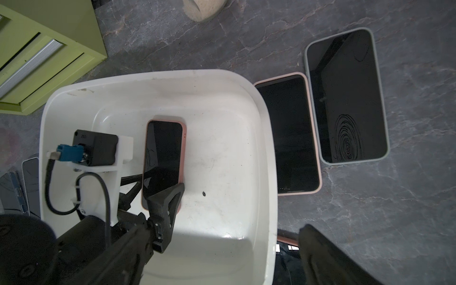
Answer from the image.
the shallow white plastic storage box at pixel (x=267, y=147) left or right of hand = right
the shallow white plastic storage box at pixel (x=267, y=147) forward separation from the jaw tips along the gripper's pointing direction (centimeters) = 8
